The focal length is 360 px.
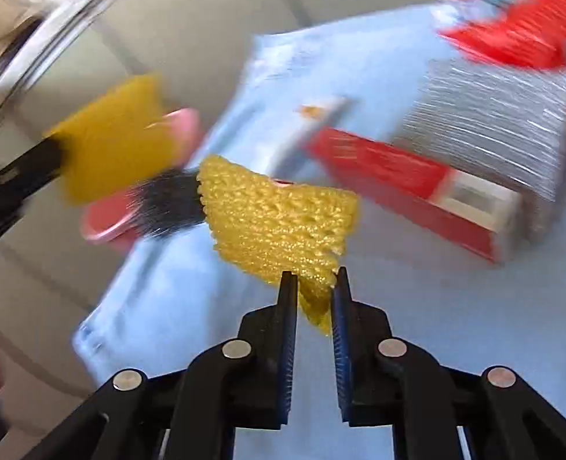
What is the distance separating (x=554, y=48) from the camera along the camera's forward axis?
121 millimetres

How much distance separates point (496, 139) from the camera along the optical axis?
0.508ft

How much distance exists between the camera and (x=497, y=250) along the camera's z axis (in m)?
0.140

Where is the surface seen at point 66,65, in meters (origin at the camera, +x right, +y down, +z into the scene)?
(-0.543, -0.381, 0.690)

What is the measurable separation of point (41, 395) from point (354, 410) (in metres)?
0.775

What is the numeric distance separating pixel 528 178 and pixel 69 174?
24.0 cm

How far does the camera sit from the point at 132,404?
0.064m

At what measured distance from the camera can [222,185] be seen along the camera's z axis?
0.149m

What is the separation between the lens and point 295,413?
17.2 centimetres

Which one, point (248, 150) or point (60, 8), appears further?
point (60, 8)

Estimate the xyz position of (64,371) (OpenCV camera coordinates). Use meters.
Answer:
(-0.487, 0.326, 0.642)

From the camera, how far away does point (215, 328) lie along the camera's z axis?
0.765 ft

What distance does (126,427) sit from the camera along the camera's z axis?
0.056 metres

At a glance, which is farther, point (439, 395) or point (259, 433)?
point (259, 433)

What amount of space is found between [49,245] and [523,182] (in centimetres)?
93.7

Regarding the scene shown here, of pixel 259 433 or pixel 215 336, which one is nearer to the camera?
pixel 259 433

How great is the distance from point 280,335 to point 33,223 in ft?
2.936

